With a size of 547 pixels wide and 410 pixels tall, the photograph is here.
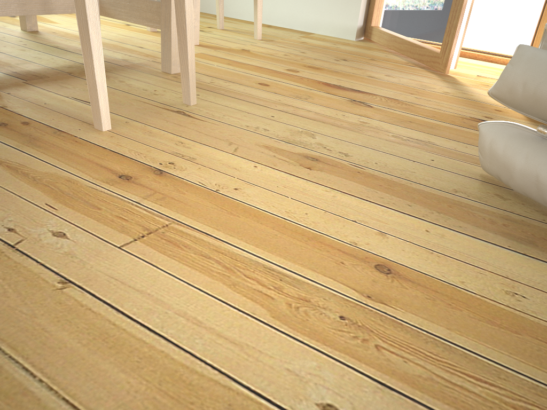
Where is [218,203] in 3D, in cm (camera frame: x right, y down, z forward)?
(-10, 2, 87)

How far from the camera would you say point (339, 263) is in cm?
74

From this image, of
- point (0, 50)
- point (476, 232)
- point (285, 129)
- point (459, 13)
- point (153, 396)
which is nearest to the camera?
point (153, 396)

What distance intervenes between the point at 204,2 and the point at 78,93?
7.19 ft

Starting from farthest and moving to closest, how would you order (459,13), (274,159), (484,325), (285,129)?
(459,13) > (285,129) > (274,159) > (484,325)

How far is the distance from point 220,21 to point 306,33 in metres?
0.55

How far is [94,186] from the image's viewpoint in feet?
2.92

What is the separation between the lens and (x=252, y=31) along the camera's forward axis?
9.09 feet

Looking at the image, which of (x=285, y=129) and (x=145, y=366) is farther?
(x=285, y=129)

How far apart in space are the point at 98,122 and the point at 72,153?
152 millimetres

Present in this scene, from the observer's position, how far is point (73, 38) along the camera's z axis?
2110 mm

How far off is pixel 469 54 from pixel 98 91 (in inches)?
87.3

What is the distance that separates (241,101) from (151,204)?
28.1 inches

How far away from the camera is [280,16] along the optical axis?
304 cm

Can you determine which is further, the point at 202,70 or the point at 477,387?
the point at 202,70

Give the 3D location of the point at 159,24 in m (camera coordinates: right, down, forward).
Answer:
(-0.40, -0.59, 1.68)

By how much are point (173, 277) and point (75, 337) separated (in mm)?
156

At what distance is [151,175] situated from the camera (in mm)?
953

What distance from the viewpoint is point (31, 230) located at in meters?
0.74

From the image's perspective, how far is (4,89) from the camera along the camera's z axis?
136 centimetres

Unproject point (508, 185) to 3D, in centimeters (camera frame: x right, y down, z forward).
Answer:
(50, -1, 101)

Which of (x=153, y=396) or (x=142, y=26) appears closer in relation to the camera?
(x=153, y=396)

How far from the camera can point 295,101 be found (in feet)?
5.03
